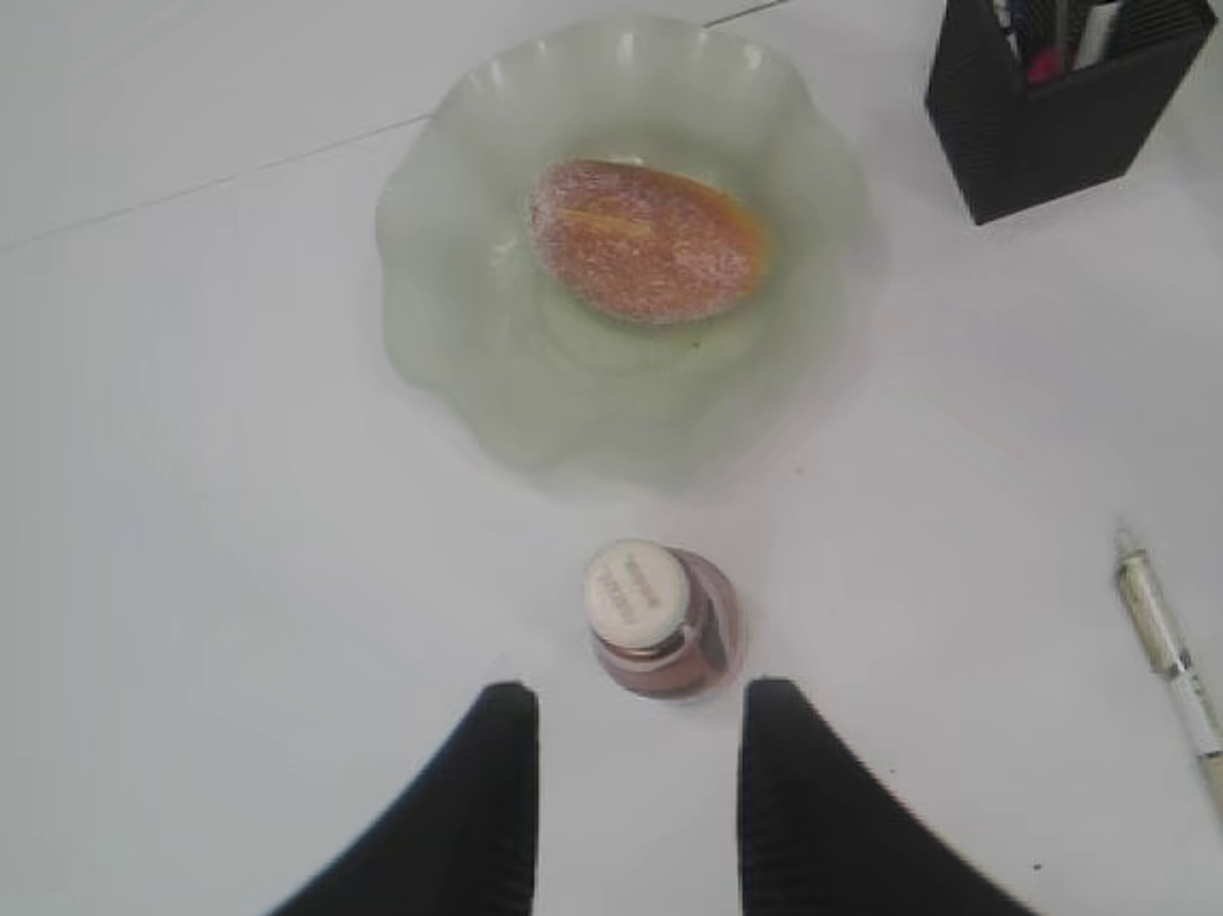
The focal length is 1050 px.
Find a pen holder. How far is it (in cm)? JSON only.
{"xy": [1024, 144], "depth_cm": 42.9}
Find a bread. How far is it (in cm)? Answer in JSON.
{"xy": [646, 245], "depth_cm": 45.2}
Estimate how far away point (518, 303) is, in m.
0.517
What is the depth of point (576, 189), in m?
0.466
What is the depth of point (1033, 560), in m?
0.455
